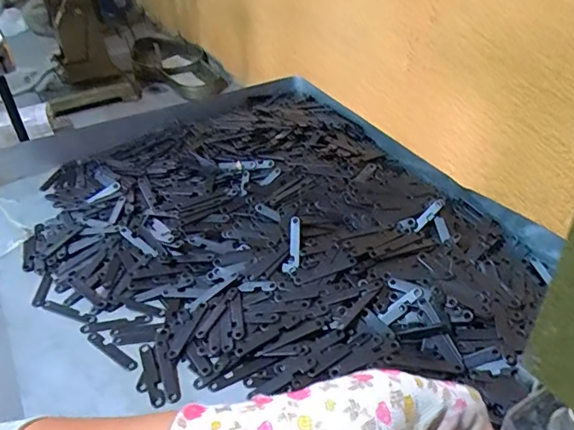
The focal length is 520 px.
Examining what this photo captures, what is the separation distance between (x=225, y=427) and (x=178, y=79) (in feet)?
8.259

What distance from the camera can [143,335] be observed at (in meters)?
0.396

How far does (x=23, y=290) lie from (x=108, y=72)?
7.391 feet

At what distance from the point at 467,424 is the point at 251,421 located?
0.350 ft

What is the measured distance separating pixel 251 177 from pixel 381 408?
1.018ft

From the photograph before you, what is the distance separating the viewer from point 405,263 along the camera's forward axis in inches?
15.54

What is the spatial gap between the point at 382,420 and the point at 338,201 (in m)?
0.255

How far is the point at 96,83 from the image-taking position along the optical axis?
2497mm

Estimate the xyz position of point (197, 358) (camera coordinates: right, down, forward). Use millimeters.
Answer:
(-63, 102, 370)

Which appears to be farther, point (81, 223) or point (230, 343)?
point (81, 223)

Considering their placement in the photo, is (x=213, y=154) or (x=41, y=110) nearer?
(x=213, y=154)

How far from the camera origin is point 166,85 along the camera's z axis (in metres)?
2.563

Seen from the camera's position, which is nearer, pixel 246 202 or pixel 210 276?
pixel 210 276

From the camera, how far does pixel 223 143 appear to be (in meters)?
0.554

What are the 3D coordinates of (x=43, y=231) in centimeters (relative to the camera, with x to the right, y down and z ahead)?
(-22.9, 1.6, 50.2)

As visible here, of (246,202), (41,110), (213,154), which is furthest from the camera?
(41,110)

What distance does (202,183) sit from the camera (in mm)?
519

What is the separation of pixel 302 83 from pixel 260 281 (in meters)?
0.351

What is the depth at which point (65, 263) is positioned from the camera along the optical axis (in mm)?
465

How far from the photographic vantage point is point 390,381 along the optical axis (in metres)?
0.244

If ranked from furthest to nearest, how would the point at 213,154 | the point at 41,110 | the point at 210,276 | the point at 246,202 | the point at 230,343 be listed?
the point at 41,110 > the point at 213,154 > the point at 246,202 > the point at 210,276 > the point at 230,343

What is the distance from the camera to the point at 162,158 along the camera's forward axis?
0.578m

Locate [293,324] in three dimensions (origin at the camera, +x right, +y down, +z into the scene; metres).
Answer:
(0.005, 0.080, 0.377)
